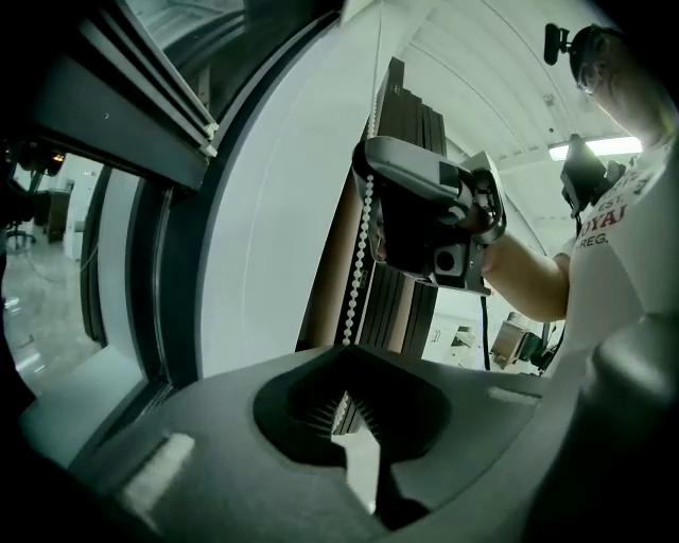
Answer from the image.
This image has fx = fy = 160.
Which is closer to where the photo was taken from, the point at 249,307 or the point at 213,179? The point at 213,179
What depth does the camera see the point at 209,346 at? About 12.5 inches
Please tell me the depth of the point at 312,358 as seen from the camera. About 3.3 inches
